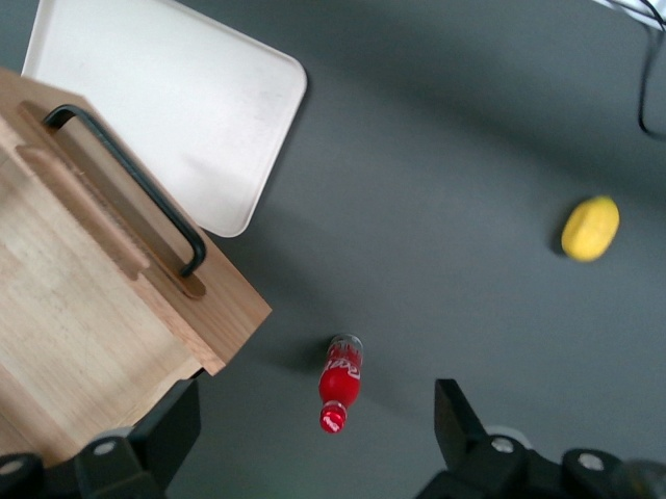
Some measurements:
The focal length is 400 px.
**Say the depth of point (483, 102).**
53.4 centimetres

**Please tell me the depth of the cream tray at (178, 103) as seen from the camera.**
56.5 centimetres

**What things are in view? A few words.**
White tray, wooden box with black handle, red bottle, yellow oval object, black cable, gripper

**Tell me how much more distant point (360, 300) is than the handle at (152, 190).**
29.0 centimetres

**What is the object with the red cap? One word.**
Bottle

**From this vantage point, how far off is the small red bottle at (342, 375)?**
49.8 centimetres

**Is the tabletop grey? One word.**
Yes

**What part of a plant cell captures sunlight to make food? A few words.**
The chloroplast

